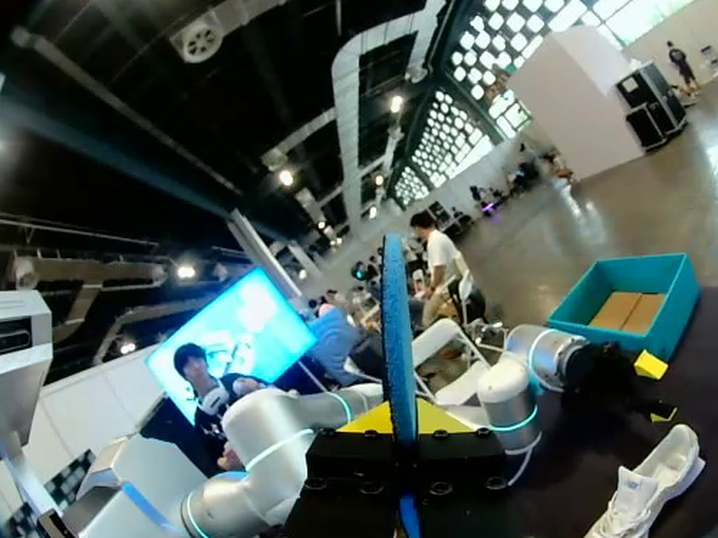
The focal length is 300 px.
**Question:** How far does the spot at pixel (217, 349) sit from the spot at pixel (632, 465) (meters)?
**Answer:** 2.01 m

**Question:** Find the distance between the spot at pixel (408, 108) and the camera. I need it in meters.
**Answer:** 7.27 m

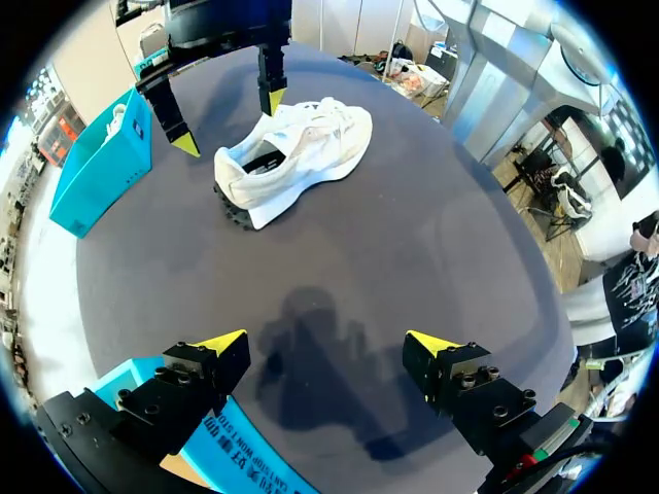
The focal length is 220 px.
**Question:** How far does the spot at pixel (416, 109) sit from the spot at pixel (506, 188) (meters)?
**Answer:** 1.00 m

**Question:** Find the distance between the spot at pixel (466, 333) and the camera. I need it in meters.
**Answer:** 0.27 m

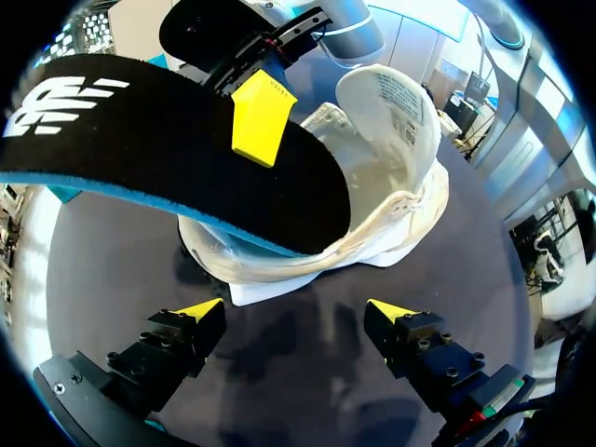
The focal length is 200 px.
**Question:** How far does the spot at pixel (402, 248) sit from the spot at pixel (371, 308) (meters)?
**Answer:** 0.10 m

**Question:** Find the distance between the spot at pixel (226, 78) and the camera. I need it in meters.
**Answer:** 0.10 m

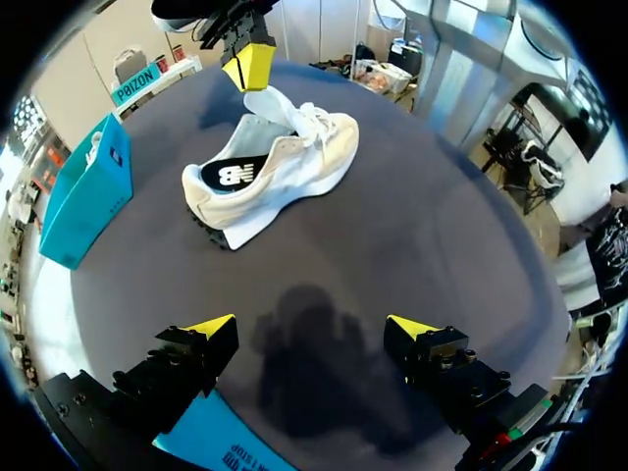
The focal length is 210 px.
**Question:** How far does the spot at pixel (334, 235) sit from the spot at pixel (306, 199) (meters)?
**Answer:** 0.07 m

**Question:** Find the distance between the spot at pixel (200, 136) and the camera. I need it in meters.
**Answer:** 0.38 m

